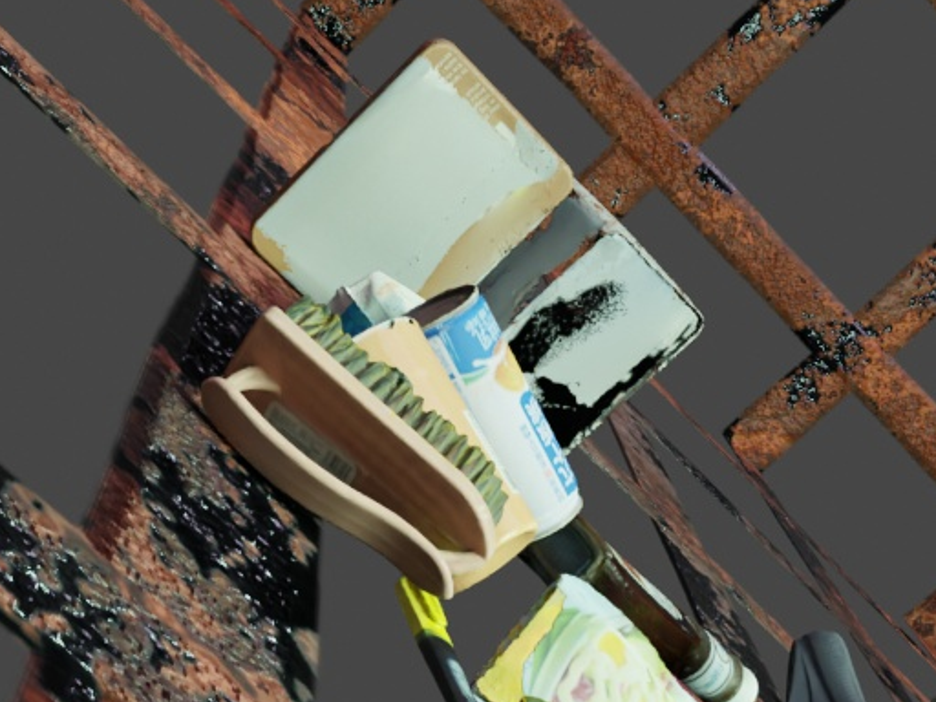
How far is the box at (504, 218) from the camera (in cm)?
108.8
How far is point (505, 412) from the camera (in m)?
0.869
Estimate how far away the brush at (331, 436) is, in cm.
74.4
